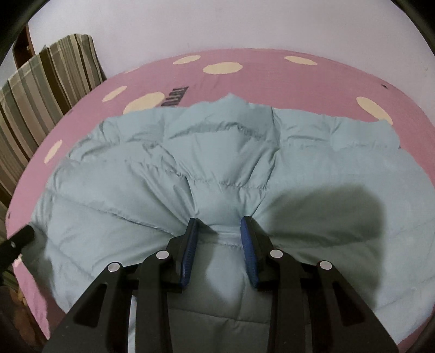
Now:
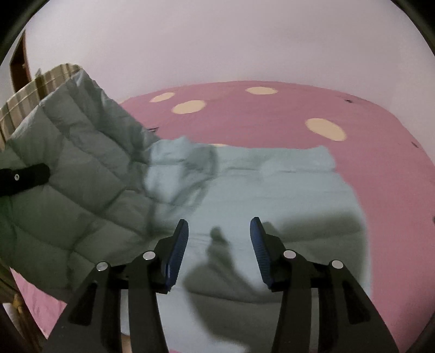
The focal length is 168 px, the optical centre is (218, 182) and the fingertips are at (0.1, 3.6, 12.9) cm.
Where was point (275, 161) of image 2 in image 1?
[346, 132]
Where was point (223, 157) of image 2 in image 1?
[287, 122]
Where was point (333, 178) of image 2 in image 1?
[405, 156]
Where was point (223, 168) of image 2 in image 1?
[289, 137]
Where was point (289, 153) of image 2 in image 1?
[357, 123]
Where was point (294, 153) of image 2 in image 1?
[362, 124]
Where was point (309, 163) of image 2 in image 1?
[378, 137]
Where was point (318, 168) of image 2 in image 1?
[387, 144]
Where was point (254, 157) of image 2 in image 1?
[323, 124]
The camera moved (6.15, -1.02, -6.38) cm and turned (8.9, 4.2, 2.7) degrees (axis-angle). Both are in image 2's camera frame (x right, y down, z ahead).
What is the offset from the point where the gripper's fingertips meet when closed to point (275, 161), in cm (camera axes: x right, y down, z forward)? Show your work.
In image 1: (346, 132)
Lens distortion: too large to triangulate
Depth ~ 23.5 cm
Right of the camera ~ 8.3 cm
Down from the camera ~ -3.1 cm
Offset = (right, down, depth) - fingertips = (8.3, -3.1, 23.5) - (0.1, 3.6, 12.9) = (8.2, -6.7, 10.6) cm
Between the fingers? no
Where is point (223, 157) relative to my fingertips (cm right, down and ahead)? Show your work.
In image 1: (287, 122)
Lens distortion: too large to triangulate
Depth ~ 24.7 cm
Right of the camera = (x - centre x) * depth / focal length = (223 - 218) * 24.7 / 168 = 0.7 cm
Down from the camera = (y - centre y) * depth / focal length = (157 - 182) * 24.7 / 168 = -3.7 cm
Offset = (right, down, depth) - fingertips = (0.7, -3.7, 24.7) - (0.1, 3.6, 12.9) = (0.6, -7.3, 11.8) cm
Between the fingers? no
